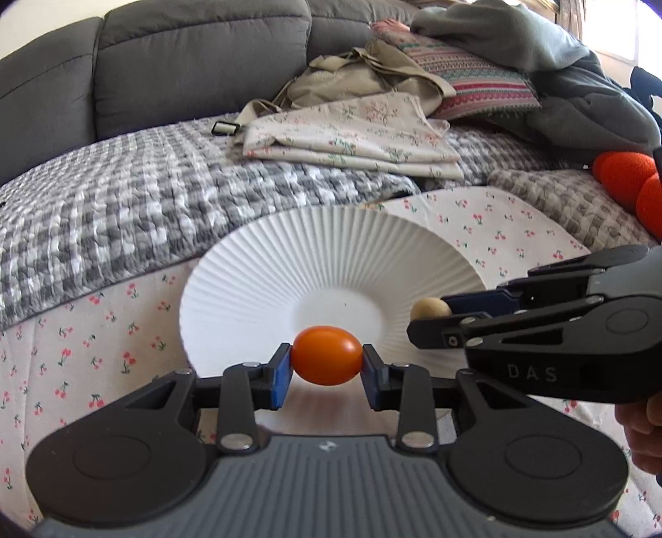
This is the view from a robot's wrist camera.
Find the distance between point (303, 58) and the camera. 0.660 metres
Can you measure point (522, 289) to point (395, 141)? 0.348 metres
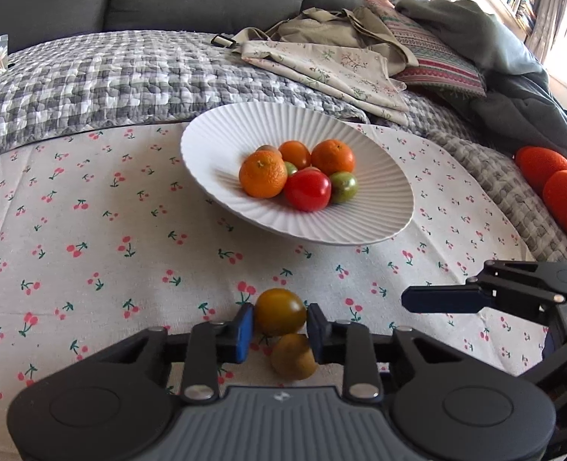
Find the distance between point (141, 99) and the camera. 0.272 metres
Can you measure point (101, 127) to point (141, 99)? 0.057 metres
